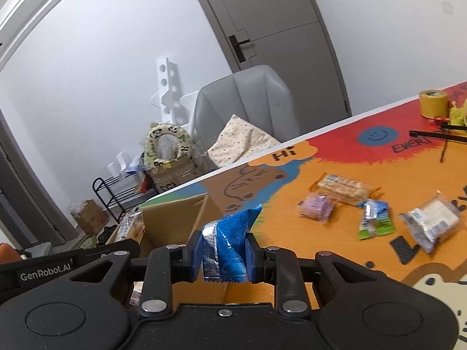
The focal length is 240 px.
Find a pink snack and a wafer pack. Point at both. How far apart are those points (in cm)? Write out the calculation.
Pink snack: pixel (316, 206), depth ≈ 31.6 cm
Wafer pack: pixel (344, 185), depth ≈ 32.7 cm
Difference in the image plane ≈ 5.7 cm
Depth difference = 32.7 − 31.6 = 1.1 cm
Straight-line distance = √(difference in the image plane² + depth difference²) = √(5.7² + 1.1²) = 5.8 cm
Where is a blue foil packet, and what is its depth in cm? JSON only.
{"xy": [229, 239], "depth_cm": 12.8}
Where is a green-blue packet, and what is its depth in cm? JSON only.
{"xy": [375, 219], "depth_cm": 25.3}
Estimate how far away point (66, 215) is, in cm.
241.6
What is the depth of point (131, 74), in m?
1.79
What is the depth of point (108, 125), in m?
2.00
